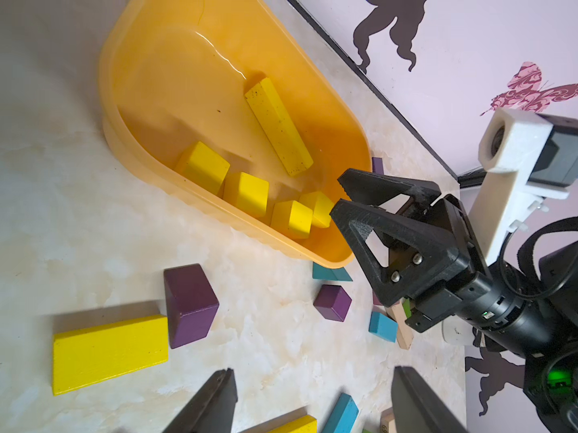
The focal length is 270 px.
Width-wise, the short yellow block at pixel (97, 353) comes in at 0.032 meters.
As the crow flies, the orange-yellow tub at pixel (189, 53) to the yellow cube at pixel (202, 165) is 0.103 meters.
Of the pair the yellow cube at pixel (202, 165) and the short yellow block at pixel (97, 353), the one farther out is the yellow cube.
